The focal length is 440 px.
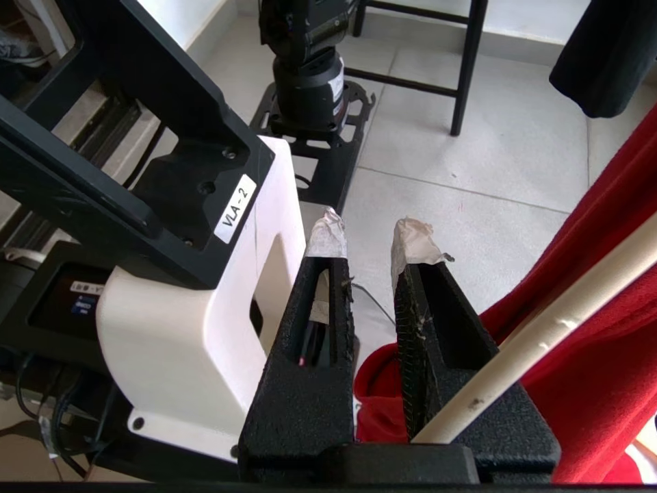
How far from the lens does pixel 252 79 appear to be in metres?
1.474

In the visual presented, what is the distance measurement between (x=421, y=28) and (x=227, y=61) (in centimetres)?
67.0

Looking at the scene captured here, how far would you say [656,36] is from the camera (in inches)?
18.97

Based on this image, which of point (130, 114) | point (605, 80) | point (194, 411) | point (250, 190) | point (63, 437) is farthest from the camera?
point (130, 114)

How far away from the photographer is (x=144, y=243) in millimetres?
193

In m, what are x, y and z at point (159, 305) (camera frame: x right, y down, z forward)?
(-0.082, 0.029, 0.217)

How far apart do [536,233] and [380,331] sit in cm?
62.0

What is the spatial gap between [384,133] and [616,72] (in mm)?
814

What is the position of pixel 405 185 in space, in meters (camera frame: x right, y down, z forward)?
(0.210, -0.165, 1.196)

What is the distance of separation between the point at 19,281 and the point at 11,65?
1083 millimetres

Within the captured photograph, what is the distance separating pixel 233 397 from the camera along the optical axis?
11.16 inches

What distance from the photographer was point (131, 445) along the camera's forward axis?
0.405m

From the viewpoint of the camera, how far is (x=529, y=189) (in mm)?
1174

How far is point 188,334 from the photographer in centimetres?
21.7

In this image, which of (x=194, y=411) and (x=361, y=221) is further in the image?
(x=361, y=221)

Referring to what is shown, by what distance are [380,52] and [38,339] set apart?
1.397m

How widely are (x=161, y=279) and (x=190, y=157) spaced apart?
0.071 m

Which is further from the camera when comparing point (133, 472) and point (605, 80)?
point (605, 80)

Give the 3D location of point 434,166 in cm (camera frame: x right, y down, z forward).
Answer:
(29.8, -22.2, 123.0)

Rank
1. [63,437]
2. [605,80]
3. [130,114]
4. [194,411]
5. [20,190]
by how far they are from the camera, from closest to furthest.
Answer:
[20,190] < [194,411] < [63,437] < [605,80] < [130,114]

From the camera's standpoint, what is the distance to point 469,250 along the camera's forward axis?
3.536ft

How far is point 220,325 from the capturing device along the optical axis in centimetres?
23.2

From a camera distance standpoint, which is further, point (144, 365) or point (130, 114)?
point (130, 114)
